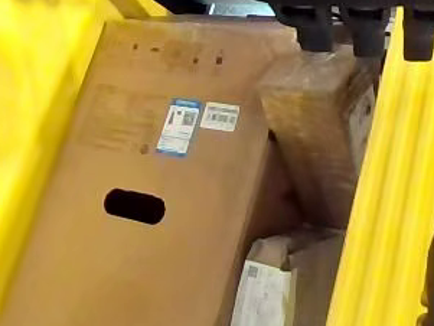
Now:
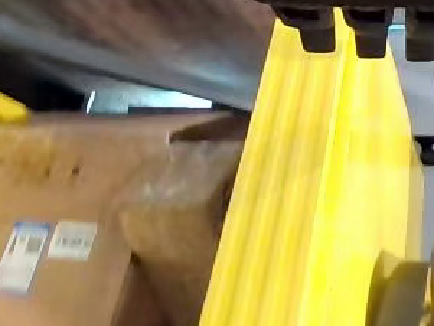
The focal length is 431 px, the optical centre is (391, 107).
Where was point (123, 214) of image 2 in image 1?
[263, 97]
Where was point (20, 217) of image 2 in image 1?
[176, 95]
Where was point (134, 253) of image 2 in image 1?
[271, 131]
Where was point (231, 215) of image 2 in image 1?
[380, 87]
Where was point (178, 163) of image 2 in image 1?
[306, 59]
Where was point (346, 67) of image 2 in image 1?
out of view
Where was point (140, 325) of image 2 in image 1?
[274, 191]
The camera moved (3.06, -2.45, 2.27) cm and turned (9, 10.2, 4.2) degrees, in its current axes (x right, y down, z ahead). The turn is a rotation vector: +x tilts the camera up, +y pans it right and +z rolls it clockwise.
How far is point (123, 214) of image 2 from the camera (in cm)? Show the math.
In image 1: (263, 97)
Lens distortion: small
Corrected for the turn = (263, 97) rotated by (-9, -10.2, -4.2) degrees = (174, 180)
Parallax in x = 174 - 123 = 51 px
Pixels from centre = 174 - 391 = -217 px
Depth = (focal length * move right - pixels from centre * move ahead) / parallax = (431 * 3.06 - (-217) * 2.27) / 51 = (1318.86 - (-492.59)) / 51 = 1811.45 / 51 = 35.5 cm
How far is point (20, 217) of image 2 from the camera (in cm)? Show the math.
In image 1: (176, 95)
Lens distortion: small
Corrected for the turn = (176, 95) rotated by (-9, -10.2, -4.2) degrees = (68, 187)
Parallax in x = 68 - 20 = 48 px
Pixels from centre = 68 - 391 = -323 px
Depth = (focal length * move right - pixels from centre * move ahead) / parallax = (431 * 3.06 - (-323) * 2.27) / 48 = (1318.86 - (-733.21)) / 48 = 2052.07 / 48 = 42.8 cm
